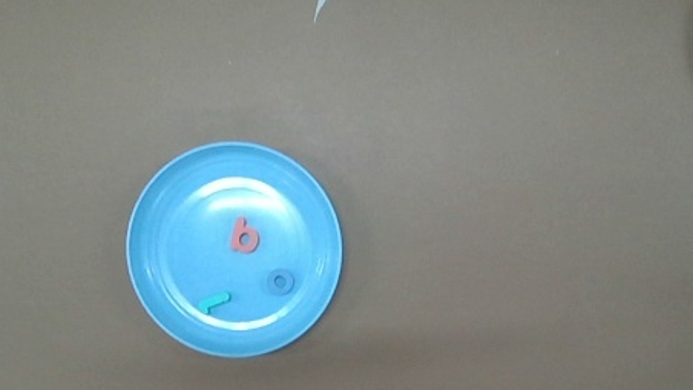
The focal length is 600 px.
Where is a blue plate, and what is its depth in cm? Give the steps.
Pixel: (235, 237)
Opposite edges: (128, 250), (341, 250)
Span in pixels = 341 - 128 = 213 px
Physical span ≈ 19.6 cm
Distance from the camera = focal length × physical span / span in pixels = 600 × 19.6 / 213 = 55.2 cm
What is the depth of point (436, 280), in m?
0.574
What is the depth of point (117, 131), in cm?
55.6
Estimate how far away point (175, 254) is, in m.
0.563
